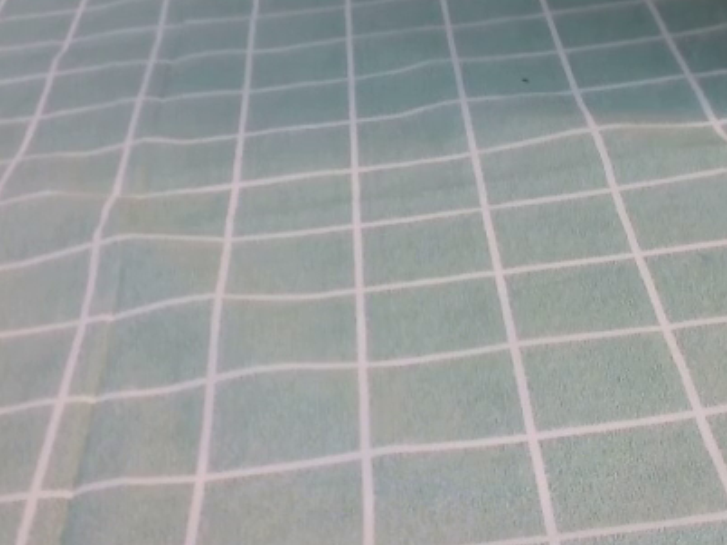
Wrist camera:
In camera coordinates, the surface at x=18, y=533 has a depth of 303 mm.
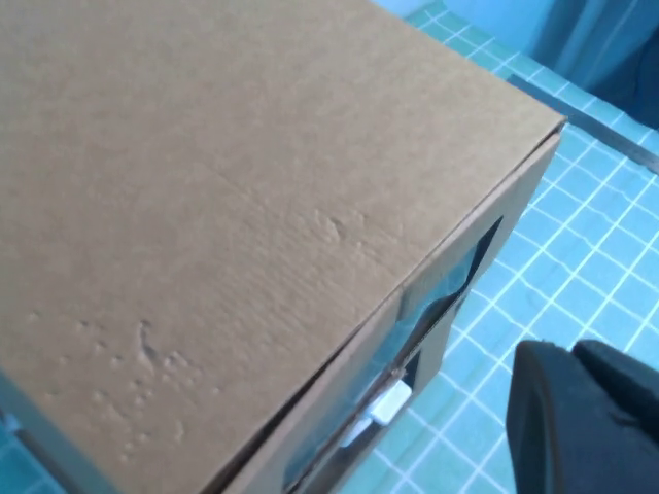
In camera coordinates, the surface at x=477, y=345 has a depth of 557 mm.
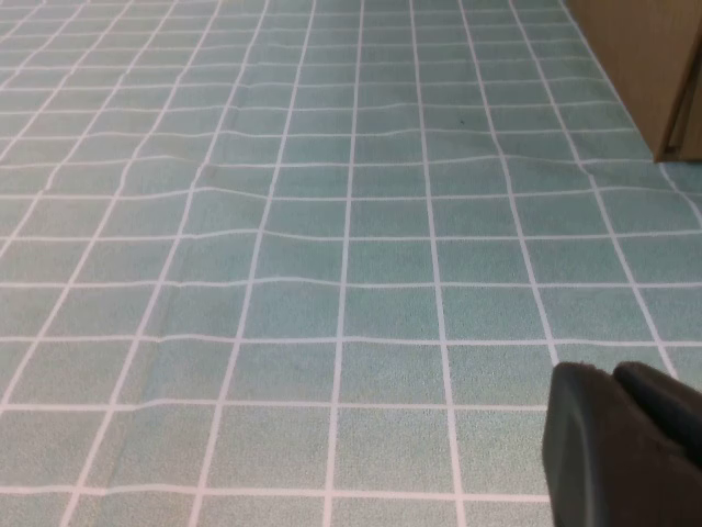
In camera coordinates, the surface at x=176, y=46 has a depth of 566 mm.
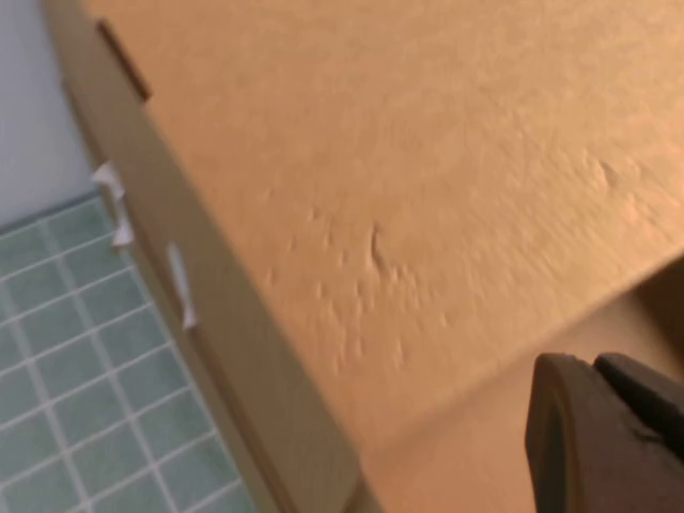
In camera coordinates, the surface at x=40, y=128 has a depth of 445 mm.
